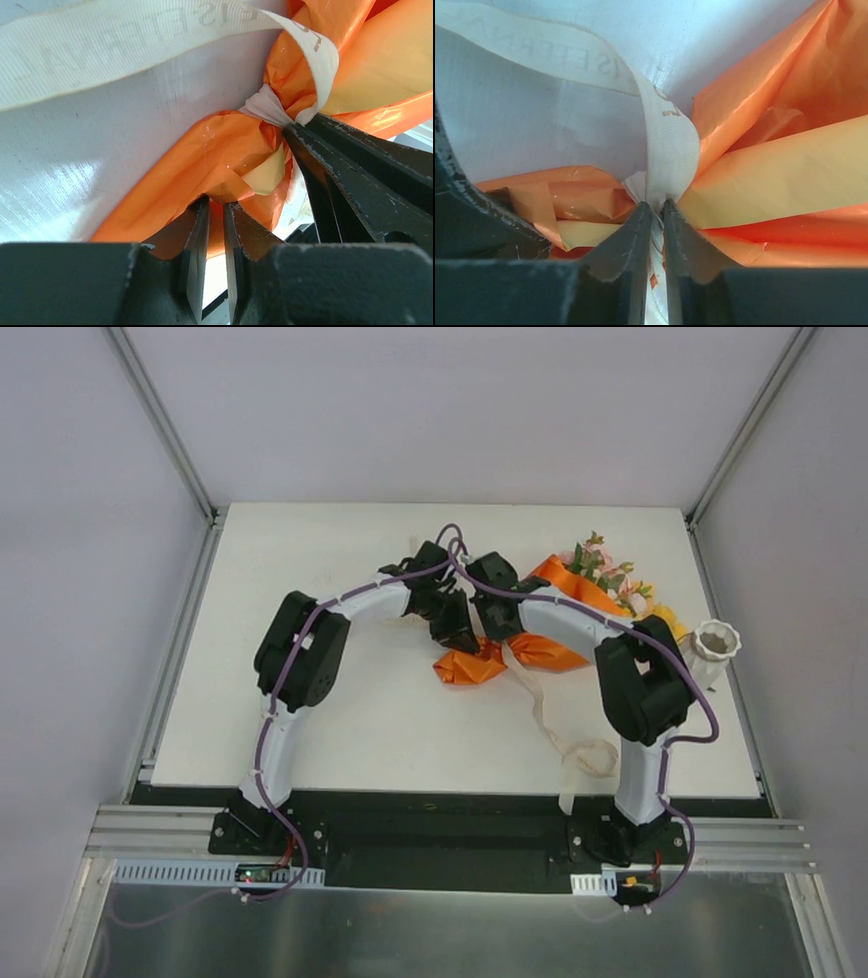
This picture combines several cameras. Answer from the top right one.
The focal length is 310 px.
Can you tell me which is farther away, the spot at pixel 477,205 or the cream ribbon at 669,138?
the cream ribbon at 669,138
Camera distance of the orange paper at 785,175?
0.122 m
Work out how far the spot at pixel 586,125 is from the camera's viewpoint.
0.167 m
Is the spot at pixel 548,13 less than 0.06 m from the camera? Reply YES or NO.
NO
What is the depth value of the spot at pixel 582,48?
0.152 m
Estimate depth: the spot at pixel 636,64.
0.161 m
